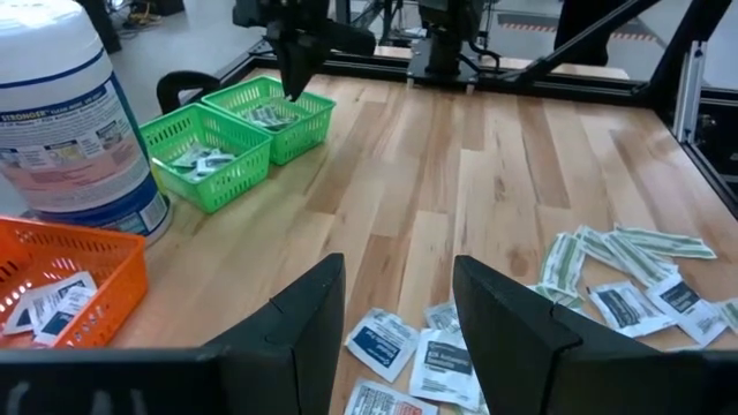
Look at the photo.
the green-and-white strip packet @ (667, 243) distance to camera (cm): 39.6
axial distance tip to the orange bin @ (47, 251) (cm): 21.3
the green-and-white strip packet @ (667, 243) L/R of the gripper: right
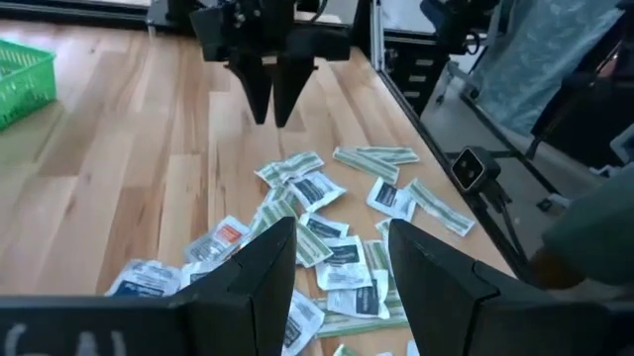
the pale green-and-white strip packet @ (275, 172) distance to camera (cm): 38.7
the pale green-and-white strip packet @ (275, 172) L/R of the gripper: left
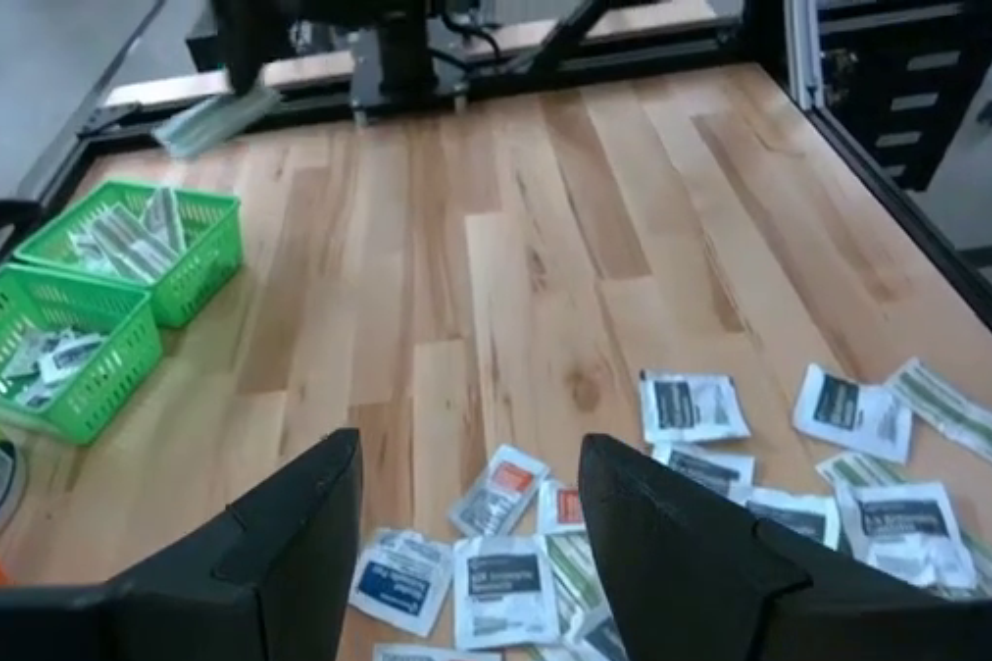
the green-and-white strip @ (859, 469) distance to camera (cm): 33.6
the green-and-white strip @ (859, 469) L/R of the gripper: right
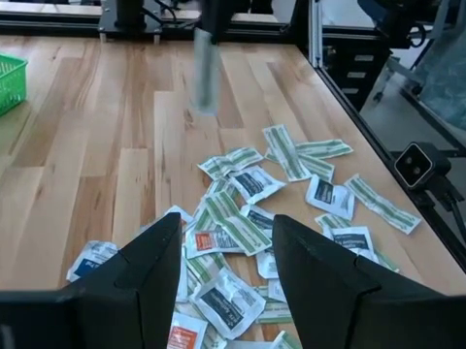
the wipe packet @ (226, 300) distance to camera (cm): 27.7
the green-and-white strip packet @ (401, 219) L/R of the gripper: right
